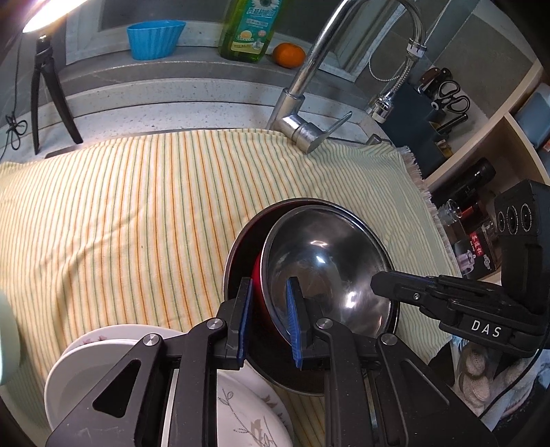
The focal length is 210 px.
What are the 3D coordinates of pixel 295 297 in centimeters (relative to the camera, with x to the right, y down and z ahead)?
(1.2, 3.4, 10.0)

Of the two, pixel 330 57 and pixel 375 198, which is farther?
pixel 330 57

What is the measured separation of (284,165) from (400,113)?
44.2 cm

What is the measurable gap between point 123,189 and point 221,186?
0.111 m

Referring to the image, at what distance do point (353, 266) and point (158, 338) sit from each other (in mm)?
156

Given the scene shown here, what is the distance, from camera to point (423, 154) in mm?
415

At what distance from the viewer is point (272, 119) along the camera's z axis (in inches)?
11.73

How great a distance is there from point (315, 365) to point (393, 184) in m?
0.393

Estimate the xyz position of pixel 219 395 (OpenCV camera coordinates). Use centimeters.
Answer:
(-3.5, 11.2, 10.6)

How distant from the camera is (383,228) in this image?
0.974ft

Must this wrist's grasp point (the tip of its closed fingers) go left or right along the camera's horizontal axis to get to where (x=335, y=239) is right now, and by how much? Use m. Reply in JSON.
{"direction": "right", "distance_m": 0.053}

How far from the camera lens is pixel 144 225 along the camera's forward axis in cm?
17.4

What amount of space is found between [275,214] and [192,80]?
0.339 metres

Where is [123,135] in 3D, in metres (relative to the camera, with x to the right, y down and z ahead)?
(-0.232, -0.145, 0.249)

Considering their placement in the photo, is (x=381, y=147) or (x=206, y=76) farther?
(x=381, y=147)

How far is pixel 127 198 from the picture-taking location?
17.9cm

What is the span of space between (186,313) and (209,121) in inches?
12.18

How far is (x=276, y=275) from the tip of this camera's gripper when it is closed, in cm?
2.5

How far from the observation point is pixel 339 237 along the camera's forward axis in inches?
6.64

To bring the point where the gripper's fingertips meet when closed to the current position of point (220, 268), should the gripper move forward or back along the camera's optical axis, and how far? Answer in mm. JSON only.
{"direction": "forward", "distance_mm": 54}

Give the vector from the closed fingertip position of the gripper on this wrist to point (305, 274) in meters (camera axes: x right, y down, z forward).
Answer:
(0.028, 0.003, 0.036)

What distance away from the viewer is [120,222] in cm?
16.5

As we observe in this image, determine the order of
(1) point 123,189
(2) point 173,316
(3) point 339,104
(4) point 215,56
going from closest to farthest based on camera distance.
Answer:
(2) point 173,316
(1) point 123,189
(4) point 215,56
(3) point 339,104

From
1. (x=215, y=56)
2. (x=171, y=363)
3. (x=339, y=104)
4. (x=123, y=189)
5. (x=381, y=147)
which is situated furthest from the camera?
(x=339, y=104)

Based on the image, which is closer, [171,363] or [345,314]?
[171,363]

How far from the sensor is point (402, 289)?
0.124 meters

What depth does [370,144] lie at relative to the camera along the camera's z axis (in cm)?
41.7
